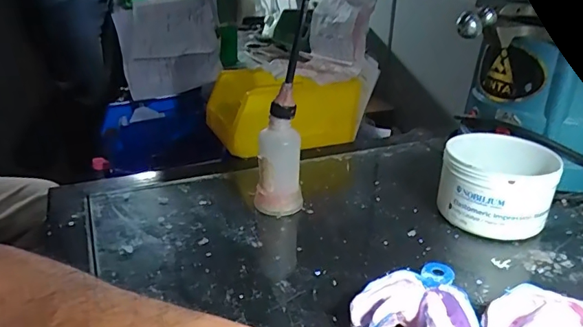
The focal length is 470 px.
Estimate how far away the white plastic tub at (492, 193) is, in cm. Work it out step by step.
Edges: (438, 185), (558, 185)
Physical span ≈ 10.4 cm
Span in the image = 558 - 438 = 120 px
Depth = focal length × physical span / span in the image = 470 × 10.4 / 120 = 40.7 cm
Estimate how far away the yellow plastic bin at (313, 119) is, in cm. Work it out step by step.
Edges: (206, 113), (358, 113)
Physical span ≈ 18.9 cm
Span in the image = 358 - 206 = 152 px
Depth = focal length × physical span / span in the image = 470 × 18.9 / 152 = 58.4 cm
